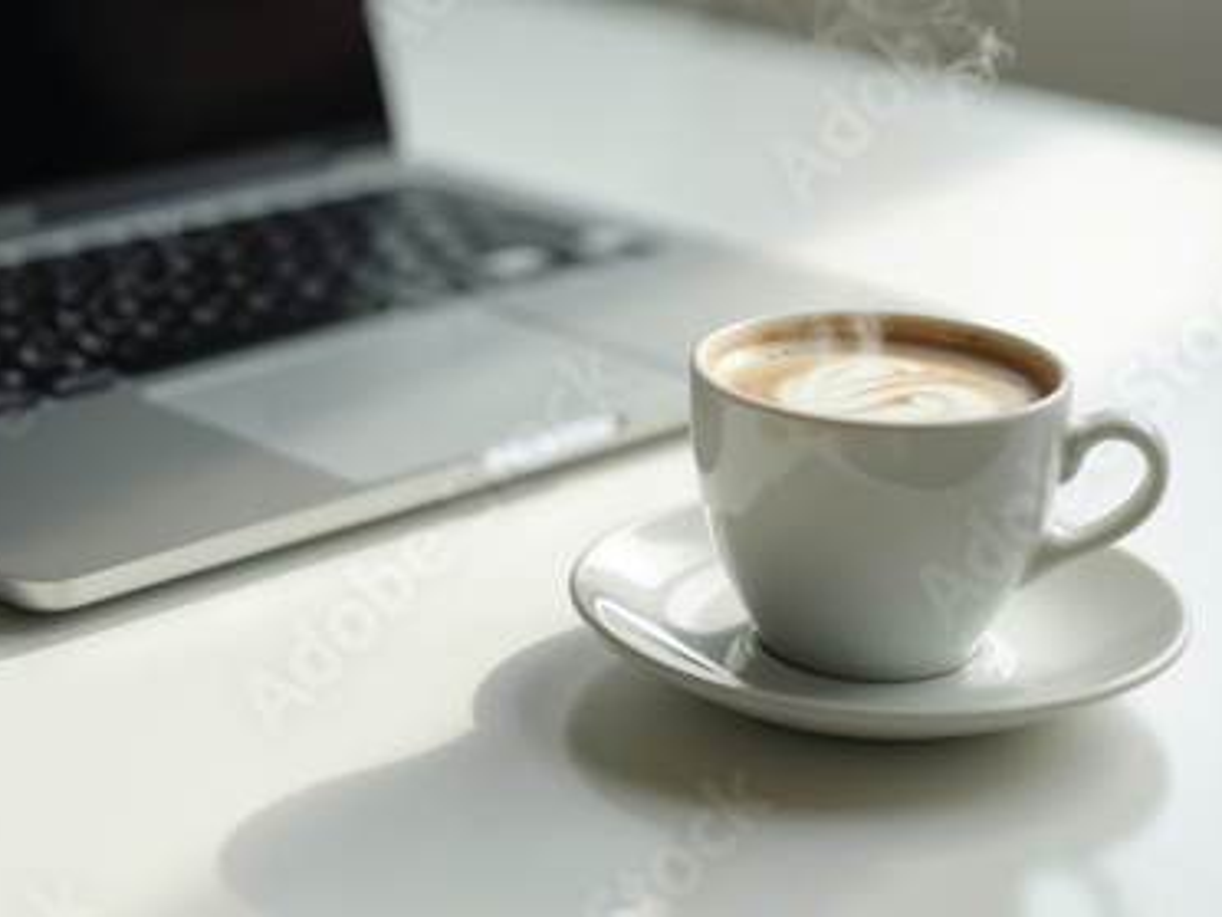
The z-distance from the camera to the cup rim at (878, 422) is seventy-two centimetres.
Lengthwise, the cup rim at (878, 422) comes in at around nine centimetres.
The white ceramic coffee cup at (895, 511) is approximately eleven centimetres in width.
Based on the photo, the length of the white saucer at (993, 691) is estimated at fourteen centimetres.
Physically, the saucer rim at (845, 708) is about thirteen centimetres in length.
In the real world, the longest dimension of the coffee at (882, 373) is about eight centimetres.
